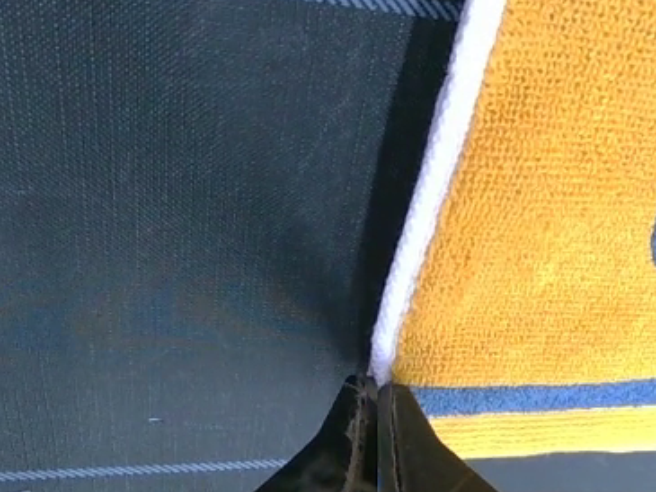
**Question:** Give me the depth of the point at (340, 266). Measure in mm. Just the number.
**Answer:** 137

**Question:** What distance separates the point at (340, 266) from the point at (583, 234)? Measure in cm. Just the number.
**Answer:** 4.7

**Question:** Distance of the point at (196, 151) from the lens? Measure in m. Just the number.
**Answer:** 0.119

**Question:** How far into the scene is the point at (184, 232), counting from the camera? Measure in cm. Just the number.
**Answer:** 12.8

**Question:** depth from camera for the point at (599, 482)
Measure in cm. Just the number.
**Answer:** 19.5

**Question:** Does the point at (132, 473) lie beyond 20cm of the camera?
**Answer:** no

